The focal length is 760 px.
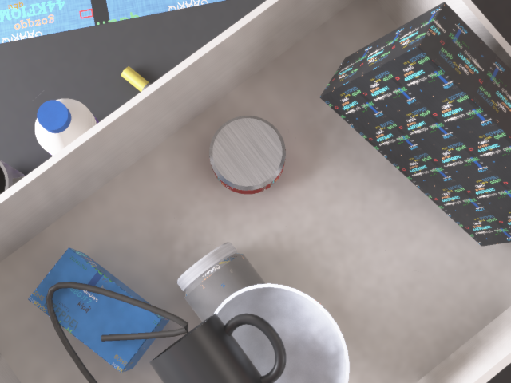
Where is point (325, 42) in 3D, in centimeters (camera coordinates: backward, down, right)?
(-89.9, -17.5, 8.2)

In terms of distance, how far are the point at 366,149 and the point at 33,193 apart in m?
0.373

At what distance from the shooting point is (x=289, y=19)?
31.69 inches

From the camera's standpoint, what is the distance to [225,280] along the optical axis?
776 millimetres

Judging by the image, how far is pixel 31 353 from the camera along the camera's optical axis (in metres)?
0.842

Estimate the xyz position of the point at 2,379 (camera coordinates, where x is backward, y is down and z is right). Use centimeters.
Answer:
(-79.3, 19.5, -26.2)

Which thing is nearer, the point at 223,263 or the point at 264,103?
the point at 223,263

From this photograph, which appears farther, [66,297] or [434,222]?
[434,222]

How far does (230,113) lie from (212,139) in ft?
0.173

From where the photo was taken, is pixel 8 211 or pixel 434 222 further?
pixel 434 222

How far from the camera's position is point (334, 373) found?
2.368ft

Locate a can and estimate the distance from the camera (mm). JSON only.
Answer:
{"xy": [247, 155], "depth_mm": 841}

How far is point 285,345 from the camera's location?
75.1 cm

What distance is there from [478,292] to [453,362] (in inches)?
3.78

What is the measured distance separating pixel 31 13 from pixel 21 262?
0.951m

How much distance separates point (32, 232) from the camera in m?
0.844

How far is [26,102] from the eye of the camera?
89.2 centimetres

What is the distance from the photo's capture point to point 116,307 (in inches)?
30.57
